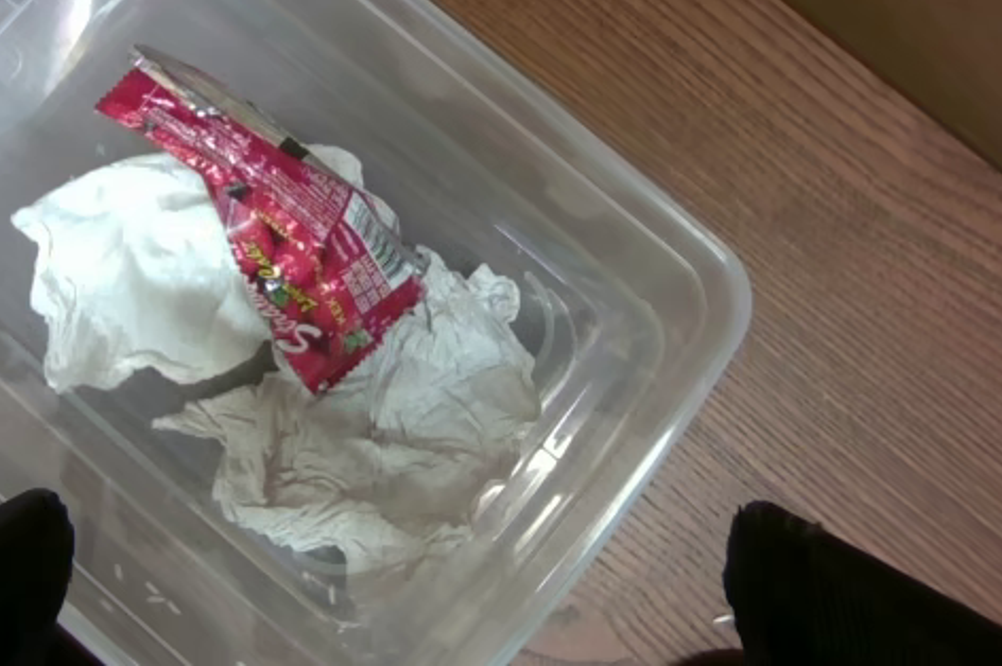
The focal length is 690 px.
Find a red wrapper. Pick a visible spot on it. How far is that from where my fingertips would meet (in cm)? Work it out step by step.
Where the fingertips would meet: pixel (394, 530), depth ≈ 9.5 cm
Red wrapper: pixel (325, 264), depth ≈ 24.9 cm
Ahead = object depth − fingertip depth = 24.9 − 9.5 = 15.4 cm
Right of the fingertips ≈ -2.6 cm
Down from the fingertips ≈ -4.2 cm
Straight-line distance = √(ahead² + right² + down²) = √(15.4² + (-2.6)² + (-4.2)²) = 16.2 cm
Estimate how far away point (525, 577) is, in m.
0.27
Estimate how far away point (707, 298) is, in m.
0.19
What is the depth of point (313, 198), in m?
0.25
